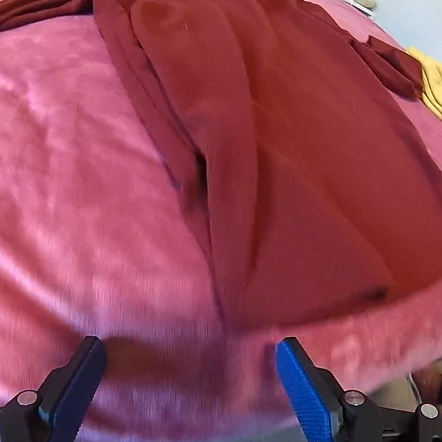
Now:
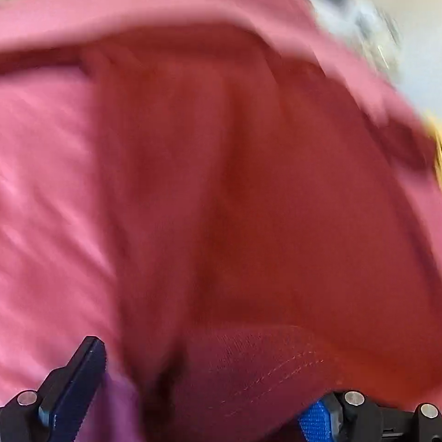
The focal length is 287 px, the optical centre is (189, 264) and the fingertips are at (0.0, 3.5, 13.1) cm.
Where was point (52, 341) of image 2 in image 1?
[127, 230]
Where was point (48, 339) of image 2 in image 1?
[123, 228]
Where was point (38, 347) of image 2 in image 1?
[112, 237]
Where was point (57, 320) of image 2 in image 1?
[128, 210]
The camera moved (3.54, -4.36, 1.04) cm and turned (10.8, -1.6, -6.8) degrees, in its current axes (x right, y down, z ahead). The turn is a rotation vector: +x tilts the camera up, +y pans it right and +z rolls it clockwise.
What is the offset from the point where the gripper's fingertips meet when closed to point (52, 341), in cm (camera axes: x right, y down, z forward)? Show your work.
In image 1: (127, 230)
Lens distortion: too large to triangulate
Estimated depth ≈ 14.2 cm
Right of the camera ≈ -7.6 cm
Down from the camera ≈ 4.3 cm
From the fingertips = (right, down, depth) − fingertips = (-7.6, 4.3, 14.2) − (0.0, 3.5, 13.1) = (-7.6, 0.8, 1.1) cm
Is that point where the fingertips would close? no
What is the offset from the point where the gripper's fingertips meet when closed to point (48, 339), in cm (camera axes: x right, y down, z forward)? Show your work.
In image 1: (123, 228)
Lens distortion: too large to triangulate
Estimated depth ≈ 14.2 cm
Right of the camera ≈ -7.8 cm
Down from the camera ≈ 4.2 cm
From the fingertips = (right, down, depth) − fingertips = (-7.8, 4.2, 14.2) − (0.0, 3.5, 13.1) = (-7.8, 0.7, 1.1) cm
Is that point where the fingertips would close? no
